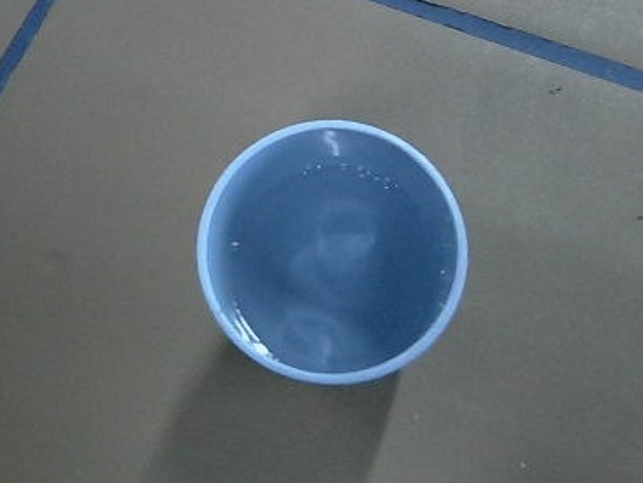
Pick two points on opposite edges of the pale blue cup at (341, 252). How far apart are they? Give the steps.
Physical span: about 7.8 cm
Opposite edges: (196, 252), (467, 252)
Apparent span = 467 - 196 = 271 px
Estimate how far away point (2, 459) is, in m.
0.322
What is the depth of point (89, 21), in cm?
38.5
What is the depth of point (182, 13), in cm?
38.2
